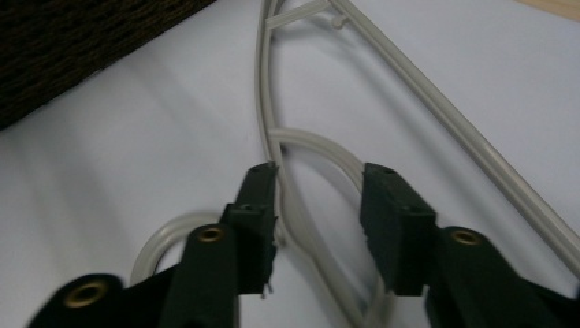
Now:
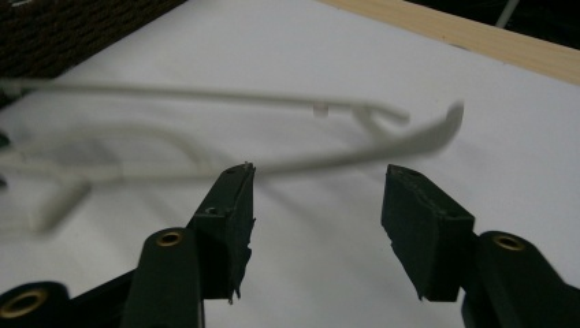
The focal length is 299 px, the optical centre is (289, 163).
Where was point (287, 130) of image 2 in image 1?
hidden
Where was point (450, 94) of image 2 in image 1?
out of view
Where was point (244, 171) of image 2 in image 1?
on the gripper
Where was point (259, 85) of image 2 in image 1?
[362, 139]
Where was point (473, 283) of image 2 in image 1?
on the gripper
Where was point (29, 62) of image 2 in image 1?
[35, 69]
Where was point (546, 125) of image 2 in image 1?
out of view
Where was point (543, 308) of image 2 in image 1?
on the gripper
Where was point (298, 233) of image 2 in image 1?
out of view
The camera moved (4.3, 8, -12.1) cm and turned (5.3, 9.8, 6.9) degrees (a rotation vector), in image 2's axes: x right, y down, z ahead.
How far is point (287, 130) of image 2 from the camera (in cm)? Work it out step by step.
Match in image 1: hidden, so can't triangulate
Depth by eye ≈ 27.1 cm
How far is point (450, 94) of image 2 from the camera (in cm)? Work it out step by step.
Match in image 1: out of view, so can't triangulate
Depth by eye ≈ 28.3 cm
